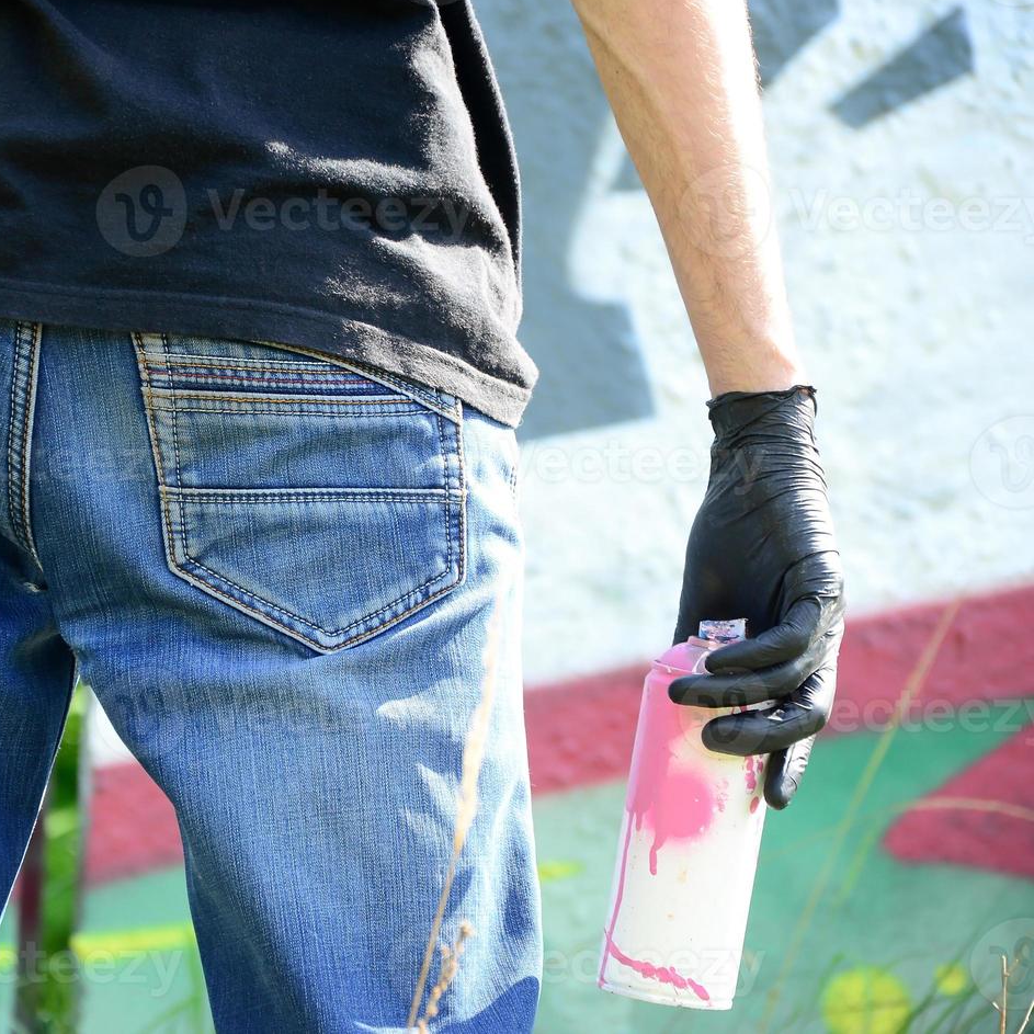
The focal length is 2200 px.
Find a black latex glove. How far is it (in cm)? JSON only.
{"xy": [765, 583], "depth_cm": 110.7}
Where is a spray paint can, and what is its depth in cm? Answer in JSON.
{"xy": [684, 848], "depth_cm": 113.7}
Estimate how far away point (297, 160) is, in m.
0.97
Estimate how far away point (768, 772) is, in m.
1.12
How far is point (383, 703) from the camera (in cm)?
95.4
